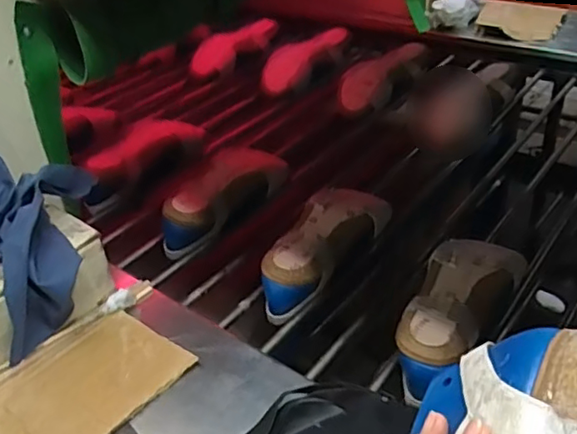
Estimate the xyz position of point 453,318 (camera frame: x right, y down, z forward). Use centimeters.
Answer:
(17.2, 10.6, 61.5)

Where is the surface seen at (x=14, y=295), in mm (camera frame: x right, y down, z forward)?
(-268, 77, 577)

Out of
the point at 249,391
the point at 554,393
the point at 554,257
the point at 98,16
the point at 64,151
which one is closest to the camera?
the point at 554,393

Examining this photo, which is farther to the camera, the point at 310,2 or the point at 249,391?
the point at 310,2

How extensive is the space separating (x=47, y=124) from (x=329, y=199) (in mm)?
366

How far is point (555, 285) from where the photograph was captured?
124.5 cm

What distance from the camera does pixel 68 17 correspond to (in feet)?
2.08

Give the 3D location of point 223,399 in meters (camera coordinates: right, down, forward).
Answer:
(-0.061, 0.170, 0.550)

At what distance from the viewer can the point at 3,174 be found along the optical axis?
624mm

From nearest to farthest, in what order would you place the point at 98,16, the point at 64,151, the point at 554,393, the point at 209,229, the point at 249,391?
the point at 554,393, the point at 249,391, the point at 98,16, the point at 64,151, the point at 209,229

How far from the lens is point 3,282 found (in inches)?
23.27

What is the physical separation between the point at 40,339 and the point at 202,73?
84.7 cm

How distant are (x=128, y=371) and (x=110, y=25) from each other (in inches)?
14.47

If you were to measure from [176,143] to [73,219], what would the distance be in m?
0.37

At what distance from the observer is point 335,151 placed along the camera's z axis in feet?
3.40

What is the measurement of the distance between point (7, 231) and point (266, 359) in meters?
0.29

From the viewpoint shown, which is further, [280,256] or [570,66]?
[570,66]

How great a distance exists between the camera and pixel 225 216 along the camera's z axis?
831 mm

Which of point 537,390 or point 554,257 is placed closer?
point 537,390

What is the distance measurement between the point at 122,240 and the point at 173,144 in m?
0.24

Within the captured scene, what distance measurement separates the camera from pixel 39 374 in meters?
0.59

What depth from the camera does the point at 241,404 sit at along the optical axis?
54.5 cm

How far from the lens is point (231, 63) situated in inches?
53.11
